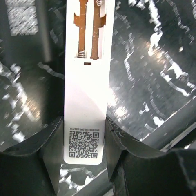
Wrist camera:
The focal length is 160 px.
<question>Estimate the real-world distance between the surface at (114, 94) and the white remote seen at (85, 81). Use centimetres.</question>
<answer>4.5 centimetres</answer>
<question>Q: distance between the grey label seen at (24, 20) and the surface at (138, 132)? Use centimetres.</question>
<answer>14.9 centimetres</answer>
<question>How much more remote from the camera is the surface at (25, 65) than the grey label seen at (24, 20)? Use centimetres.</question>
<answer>2.0 centimetres</answer>
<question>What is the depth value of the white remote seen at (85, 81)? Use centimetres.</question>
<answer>12.4 centimetres</answer>
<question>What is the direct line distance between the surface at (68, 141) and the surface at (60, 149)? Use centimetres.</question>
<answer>1.9 centimetres</answer>
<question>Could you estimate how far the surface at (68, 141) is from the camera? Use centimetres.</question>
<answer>13.4 centimetres</answer>
